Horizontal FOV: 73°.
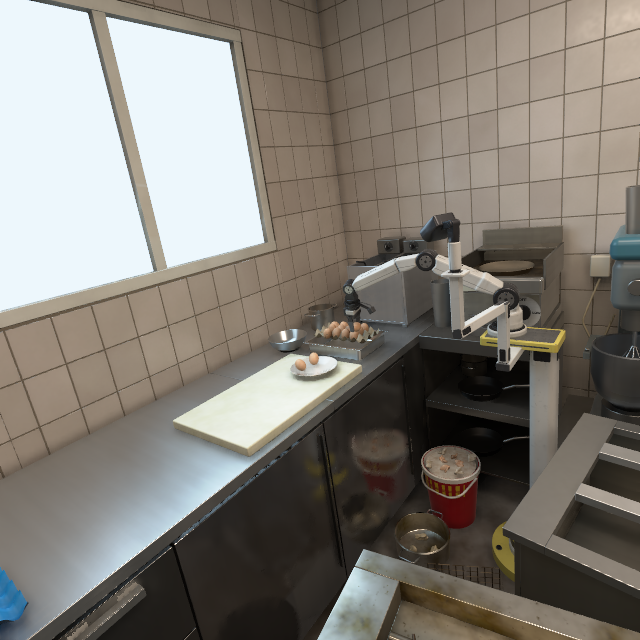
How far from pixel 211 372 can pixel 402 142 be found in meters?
1.621

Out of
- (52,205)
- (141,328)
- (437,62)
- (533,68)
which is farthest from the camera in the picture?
(437,62)

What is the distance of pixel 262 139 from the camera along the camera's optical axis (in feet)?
7.252

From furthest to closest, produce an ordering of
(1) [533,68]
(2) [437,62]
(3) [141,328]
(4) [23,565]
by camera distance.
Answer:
(2) [437,62]
(1) [533,68]
(3) [141,328]
(4) [23,565]

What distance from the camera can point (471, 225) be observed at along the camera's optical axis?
232.7 cm

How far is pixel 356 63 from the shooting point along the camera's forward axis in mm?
2430

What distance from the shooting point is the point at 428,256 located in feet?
5.329

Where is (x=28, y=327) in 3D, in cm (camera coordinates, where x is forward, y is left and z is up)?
(144.4, 97.5, -2.5)

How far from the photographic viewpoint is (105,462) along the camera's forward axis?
4.643 ft

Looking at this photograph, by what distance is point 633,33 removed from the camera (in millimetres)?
1713

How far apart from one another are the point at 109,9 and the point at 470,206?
1.809 m

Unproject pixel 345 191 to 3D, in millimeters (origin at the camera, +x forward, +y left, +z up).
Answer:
(2733, -161, 814)

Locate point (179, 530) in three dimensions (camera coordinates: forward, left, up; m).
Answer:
(1.101, 0.358, -0.537)

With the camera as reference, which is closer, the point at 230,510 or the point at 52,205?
the point at 230,510

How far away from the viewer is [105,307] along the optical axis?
164.1 centimetres

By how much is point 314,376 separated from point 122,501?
31.78 inches

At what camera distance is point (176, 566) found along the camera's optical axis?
1.101 meters

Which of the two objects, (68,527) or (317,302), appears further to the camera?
(317,302)

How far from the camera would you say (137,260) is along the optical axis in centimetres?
177.0

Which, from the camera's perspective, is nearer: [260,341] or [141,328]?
[141,328]

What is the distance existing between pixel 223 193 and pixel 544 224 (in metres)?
1.574

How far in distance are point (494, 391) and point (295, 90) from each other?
75.96 inches

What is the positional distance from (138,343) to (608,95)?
2215 millimetres
